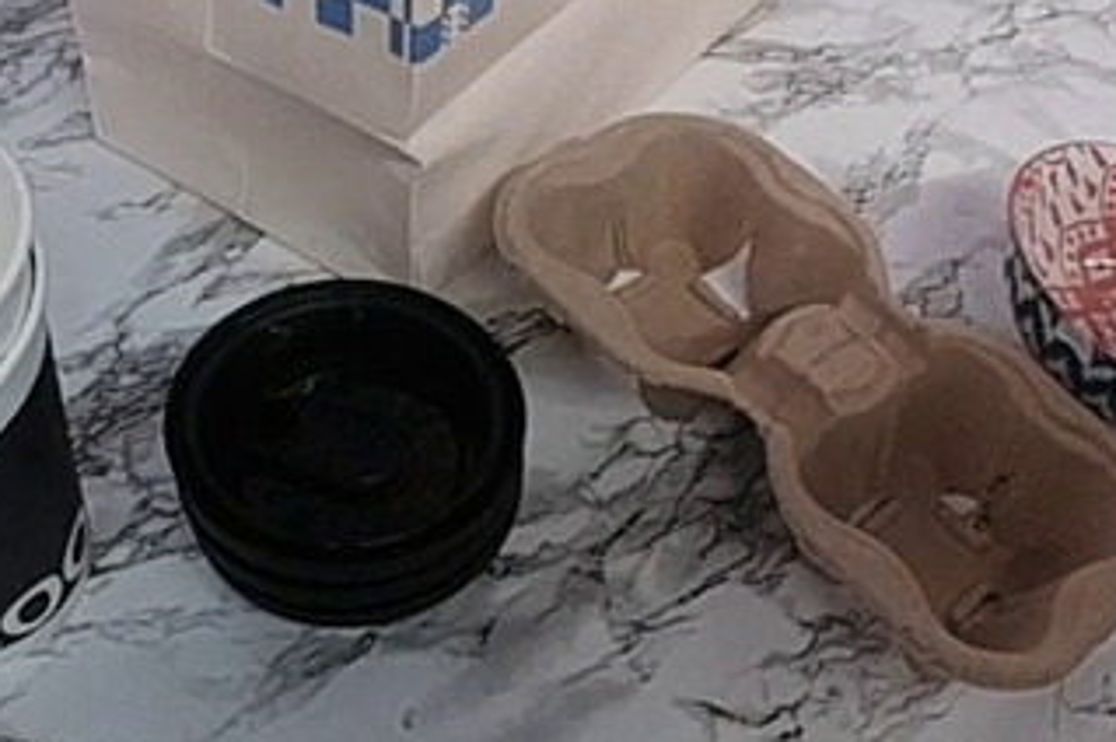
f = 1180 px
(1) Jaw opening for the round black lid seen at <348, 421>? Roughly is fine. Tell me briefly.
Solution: Somewhere near 88 mm.
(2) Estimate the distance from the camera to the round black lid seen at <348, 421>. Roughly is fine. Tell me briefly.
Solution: About 310 mm from the camera.
